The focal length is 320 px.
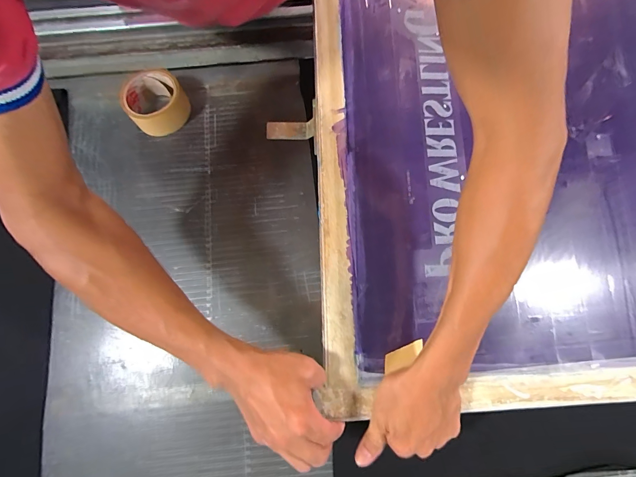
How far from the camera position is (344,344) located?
38.3 centimetres

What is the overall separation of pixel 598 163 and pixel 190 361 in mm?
577

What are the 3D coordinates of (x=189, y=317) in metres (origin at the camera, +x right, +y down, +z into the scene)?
(-0.128, 0.079, 0.322)

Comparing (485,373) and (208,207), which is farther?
(208,207)

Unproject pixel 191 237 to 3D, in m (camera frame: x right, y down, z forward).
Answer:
(-0.194, -0.001, 0.497)

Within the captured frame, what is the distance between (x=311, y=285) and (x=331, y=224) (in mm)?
119

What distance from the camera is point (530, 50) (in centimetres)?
23.3

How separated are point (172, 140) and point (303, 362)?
0.421 metres

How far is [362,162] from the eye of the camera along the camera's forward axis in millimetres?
423

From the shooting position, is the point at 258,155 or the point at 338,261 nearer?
the point at 338,261

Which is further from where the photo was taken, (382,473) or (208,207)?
(208,207)

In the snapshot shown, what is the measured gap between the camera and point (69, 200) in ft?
0.978

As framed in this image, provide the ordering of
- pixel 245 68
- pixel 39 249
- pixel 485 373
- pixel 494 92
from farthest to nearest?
pixel 245 68
pixel 485 373
pixel 39 249
pixel 494 92

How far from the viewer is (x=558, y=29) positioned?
0.228m

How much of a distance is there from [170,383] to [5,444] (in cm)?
44.7

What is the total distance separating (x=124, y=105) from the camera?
1.626 ft

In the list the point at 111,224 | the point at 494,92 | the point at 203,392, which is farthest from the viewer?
the point at 203,392

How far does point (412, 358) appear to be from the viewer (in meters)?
0.380

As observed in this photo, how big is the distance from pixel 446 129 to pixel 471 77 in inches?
7.48

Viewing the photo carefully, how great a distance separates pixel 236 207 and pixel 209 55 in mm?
296

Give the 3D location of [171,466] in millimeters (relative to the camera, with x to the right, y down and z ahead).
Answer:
(-191, 297, 420)

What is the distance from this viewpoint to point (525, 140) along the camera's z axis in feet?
0.859

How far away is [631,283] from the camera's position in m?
0.416
